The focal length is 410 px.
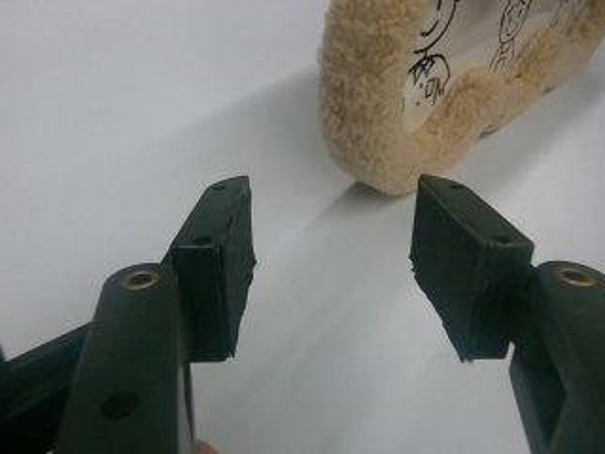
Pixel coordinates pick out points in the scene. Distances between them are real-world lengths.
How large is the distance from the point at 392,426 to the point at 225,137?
0.510 ft

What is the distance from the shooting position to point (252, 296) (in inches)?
6.59

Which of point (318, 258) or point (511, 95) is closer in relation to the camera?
point (318, 258)

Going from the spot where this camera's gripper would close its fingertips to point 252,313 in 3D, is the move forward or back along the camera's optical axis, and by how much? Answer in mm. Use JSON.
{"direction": "forward", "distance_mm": 56}

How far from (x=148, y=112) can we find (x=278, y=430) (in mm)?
166

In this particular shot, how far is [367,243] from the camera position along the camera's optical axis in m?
0.19

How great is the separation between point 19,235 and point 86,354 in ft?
0.43

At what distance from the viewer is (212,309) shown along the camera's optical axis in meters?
0.08

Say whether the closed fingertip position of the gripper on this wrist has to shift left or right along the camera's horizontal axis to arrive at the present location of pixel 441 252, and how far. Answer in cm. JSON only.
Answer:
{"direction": "right", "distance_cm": 2.6}

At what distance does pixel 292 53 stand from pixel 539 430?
10.08 inches

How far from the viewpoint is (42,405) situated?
63 millimetres

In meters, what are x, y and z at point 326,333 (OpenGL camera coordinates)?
(0.009, -0.043, -0.164)

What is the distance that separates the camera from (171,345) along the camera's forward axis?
61 mm

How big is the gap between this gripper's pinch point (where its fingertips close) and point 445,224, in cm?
3.1

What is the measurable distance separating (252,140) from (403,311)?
11.6cm

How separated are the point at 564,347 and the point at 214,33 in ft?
0.89

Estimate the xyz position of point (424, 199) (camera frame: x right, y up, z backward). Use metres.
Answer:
(0.030, 0.007, -0.102)

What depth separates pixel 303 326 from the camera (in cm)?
16.4

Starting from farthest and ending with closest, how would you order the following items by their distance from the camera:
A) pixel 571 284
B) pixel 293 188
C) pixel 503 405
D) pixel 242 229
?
pixel 293 188
pixel 503 405
pixel 242 229
pixel 571 284

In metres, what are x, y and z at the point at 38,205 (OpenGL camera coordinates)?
(-0.110, 0.009, -0.172)

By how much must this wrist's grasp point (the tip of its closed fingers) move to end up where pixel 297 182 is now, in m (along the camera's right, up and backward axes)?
(-0.009, 0.018, -0.100)

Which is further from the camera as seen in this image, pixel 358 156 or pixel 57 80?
pixel 57 80

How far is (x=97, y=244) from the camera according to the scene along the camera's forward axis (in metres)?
0.17

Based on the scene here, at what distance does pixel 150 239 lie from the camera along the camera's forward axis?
0.567 ft

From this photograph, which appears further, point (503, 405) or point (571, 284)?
point (503, 405)

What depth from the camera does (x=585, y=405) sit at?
53mm

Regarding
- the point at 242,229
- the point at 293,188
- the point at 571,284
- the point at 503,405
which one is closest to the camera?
the point at 571,284
